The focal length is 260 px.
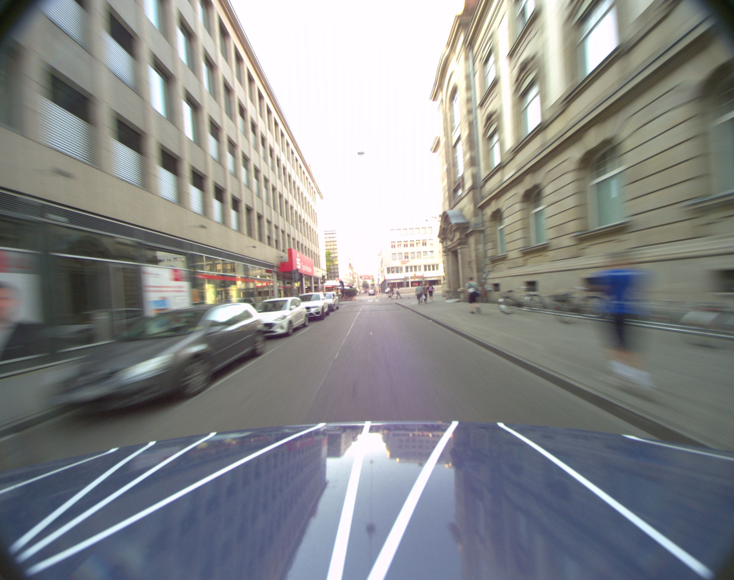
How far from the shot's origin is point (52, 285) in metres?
6.30

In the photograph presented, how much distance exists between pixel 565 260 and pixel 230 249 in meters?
16.0

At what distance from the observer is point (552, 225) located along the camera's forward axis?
10527 millimetres

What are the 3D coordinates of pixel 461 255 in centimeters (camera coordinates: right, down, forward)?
(651, -260, 1813)

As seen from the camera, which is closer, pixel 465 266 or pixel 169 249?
pixel 169 249

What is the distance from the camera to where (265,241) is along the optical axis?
1951cm

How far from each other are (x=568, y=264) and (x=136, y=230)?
15.5m

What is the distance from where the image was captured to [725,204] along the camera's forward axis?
5335 mm

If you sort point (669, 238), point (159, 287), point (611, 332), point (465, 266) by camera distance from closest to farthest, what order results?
point (611, 332) < point (669, 238) < point (159, 287) < point (465, 266)

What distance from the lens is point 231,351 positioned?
5362 millimetres

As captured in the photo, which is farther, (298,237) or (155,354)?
(298,237)

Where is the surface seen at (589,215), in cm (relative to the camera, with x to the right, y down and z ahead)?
(788, -275, 918)

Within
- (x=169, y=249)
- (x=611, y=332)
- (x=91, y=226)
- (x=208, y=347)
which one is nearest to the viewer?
(x=611, y=332)

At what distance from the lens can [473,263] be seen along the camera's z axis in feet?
56.9

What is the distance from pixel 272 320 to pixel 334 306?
1183 cm

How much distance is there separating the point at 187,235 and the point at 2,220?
5.75m

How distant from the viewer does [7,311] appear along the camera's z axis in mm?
5509

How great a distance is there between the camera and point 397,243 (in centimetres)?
6918

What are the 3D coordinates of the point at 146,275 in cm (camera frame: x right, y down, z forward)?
(-775, -61, 901)

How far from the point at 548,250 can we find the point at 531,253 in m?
1.07

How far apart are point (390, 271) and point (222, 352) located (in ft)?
215

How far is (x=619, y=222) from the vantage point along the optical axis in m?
8.29

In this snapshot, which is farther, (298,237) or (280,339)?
(298,237)
